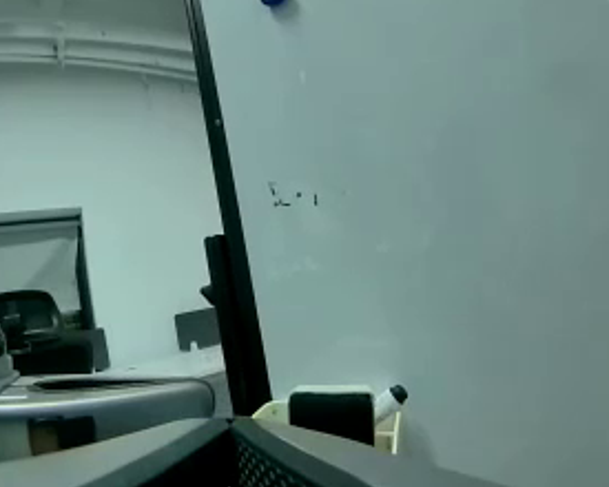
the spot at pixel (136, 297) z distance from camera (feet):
6.0
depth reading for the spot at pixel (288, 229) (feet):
1.0
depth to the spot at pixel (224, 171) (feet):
1.1
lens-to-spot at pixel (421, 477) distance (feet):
0.2
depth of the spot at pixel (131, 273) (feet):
6.1
